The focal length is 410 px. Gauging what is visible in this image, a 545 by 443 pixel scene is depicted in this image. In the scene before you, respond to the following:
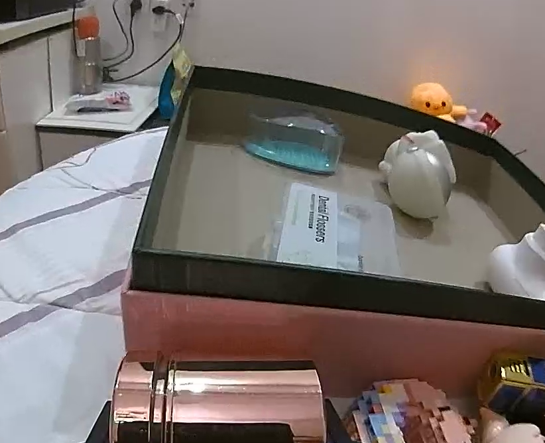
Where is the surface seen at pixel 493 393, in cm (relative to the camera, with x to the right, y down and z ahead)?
(8.8, 6.0, 13.1)

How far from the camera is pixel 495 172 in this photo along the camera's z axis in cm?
33.9

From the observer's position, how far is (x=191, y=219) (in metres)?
0.22

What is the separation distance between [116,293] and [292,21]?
1.24 m

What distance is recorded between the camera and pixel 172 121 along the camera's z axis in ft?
0.61

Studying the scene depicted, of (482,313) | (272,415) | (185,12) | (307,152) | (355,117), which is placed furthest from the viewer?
(185,12)

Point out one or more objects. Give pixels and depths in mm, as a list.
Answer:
- rose-gold canister [218,440]: 82 mm
- pink box [389,342]: 127 mm

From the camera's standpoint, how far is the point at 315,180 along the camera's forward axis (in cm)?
28.6

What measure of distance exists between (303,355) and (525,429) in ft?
0.30

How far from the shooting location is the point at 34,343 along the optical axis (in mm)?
130

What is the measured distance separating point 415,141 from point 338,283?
0.20 m

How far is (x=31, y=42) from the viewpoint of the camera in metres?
0.86

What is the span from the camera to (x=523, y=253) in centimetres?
20.0

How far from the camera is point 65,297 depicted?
0.503 ft

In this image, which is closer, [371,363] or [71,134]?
[371,363]

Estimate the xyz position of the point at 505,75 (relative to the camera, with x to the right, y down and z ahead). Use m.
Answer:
(0.829, -0.552, 1.219)

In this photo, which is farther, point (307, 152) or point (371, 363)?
point (307, 152)

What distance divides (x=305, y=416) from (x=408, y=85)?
1.38m
